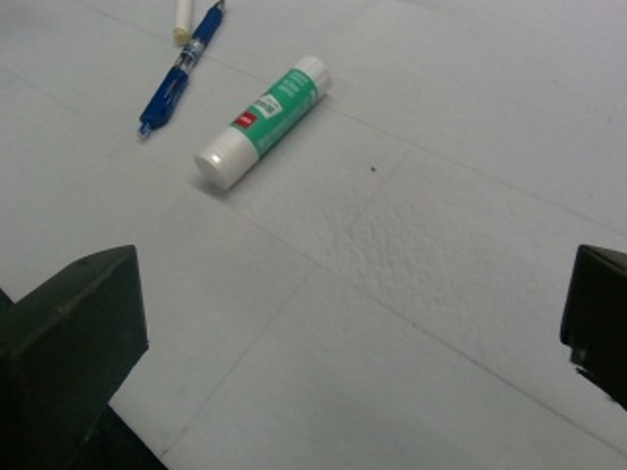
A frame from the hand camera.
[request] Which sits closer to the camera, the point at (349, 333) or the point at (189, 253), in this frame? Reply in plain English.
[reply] The point at (349, 333), it seems.
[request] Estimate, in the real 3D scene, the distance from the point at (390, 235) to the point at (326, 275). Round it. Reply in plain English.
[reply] About 0.04 m.
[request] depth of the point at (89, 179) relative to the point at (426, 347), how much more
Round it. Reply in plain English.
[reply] Around 0.08 m, I think.
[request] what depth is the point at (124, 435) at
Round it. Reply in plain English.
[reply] The camera is 0.18 m from the point at (124, 435).
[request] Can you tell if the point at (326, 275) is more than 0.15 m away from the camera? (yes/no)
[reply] Yes
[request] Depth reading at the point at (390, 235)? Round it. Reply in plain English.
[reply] Approximately 0.22 m.
